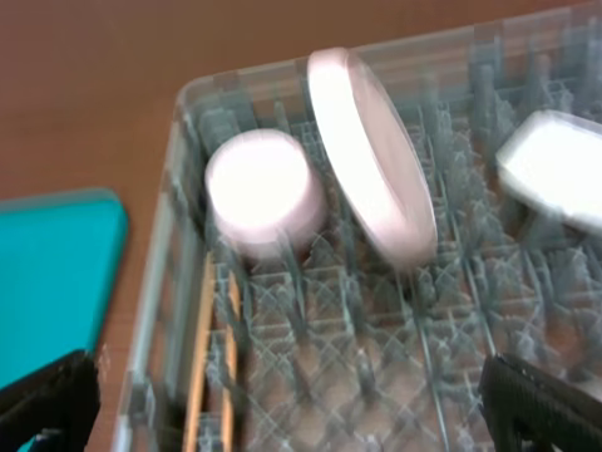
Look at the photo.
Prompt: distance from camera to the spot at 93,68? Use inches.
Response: It's 23.6 in away.

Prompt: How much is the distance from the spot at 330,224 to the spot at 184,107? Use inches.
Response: It comes to 8.2 in.

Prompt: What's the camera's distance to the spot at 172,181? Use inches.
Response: 15.5 in.

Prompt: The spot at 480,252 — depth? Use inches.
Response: 15.0 in or so.

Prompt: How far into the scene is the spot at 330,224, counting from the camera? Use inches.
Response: Close to 17.1 in.

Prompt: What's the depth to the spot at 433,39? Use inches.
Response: 16.9 in, roughly.

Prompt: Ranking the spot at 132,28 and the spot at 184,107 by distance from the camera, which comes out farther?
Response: The spot at 132,28 is deeper.

